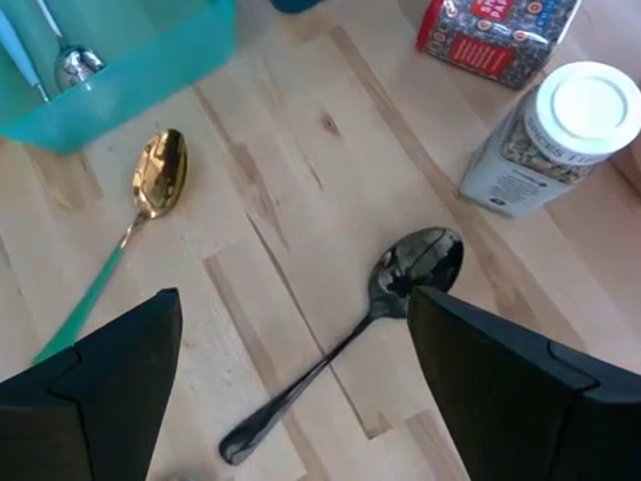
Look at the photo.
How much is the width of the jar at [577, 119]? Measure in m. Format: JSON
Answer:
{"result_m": 0.049}
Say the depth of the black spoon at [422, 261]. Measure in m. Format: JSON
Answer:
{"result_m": 0.265}
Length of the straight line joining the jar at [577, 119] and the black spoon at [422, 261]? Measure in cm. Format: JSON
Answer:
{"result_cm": 10.9}
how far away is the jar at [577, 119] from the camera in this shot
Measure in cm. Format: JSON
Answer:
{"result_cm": 18.9}
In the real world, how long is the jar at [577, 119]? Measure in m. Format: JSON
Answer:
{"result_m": 0.103}
